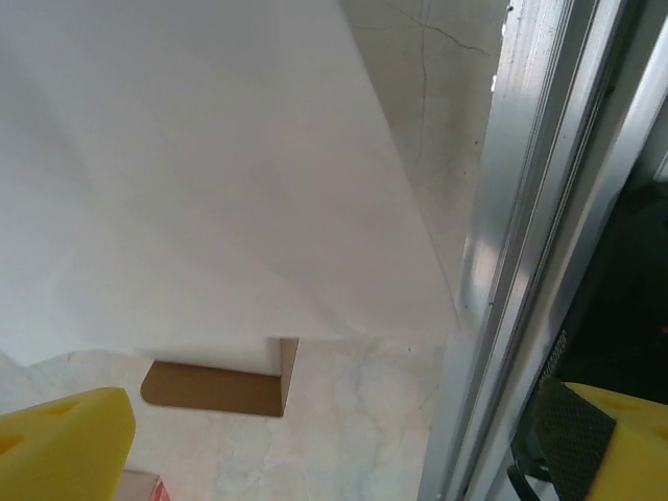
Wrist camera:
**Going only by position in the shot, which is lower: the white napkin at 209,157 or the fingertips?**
In the shot, the fingertips appear lower than the white napkin at 209,157.

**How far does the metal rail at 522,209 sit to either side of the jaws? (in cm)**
Looks like 7 cm right.

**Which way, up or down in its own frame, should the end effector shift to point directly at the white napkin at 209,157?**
The gripper should go up.

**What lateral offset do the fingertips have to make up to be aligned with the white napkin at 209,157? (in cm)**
From here, 3 cm left.

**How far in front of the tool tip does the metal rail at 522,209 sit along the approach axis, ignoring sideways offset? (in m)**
0.08 m from the fingertips.

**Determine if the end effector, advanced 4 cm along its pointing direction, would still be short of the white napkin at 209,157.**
no

